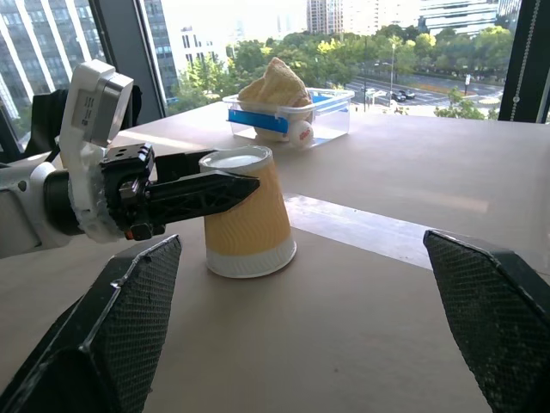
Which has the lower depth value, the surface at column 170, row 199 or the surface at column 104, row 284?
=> the surface at column 104, row 284
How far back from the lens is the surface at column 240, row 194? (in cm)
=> 23.2cm
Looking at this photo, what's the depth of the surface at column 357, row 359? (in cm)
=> 18.4cm
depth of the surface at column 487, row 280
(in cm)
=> 7.2cm
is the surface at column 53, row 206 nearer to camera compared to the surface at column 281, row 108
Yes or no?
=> yes
